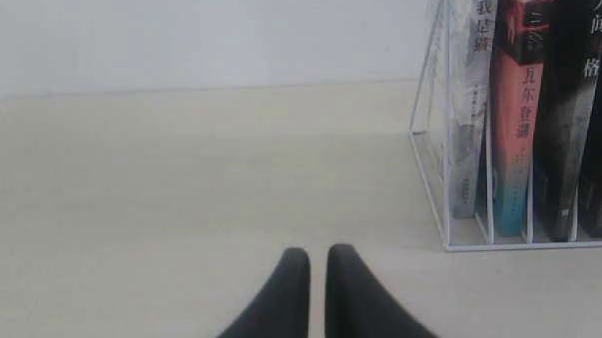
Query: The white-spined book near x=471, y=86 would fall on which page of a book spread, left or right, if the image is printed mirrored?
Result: left
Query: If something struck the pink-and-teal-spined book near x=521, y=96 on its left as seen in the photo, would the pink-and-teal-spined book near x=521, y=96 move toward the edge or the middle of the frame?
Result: the edge
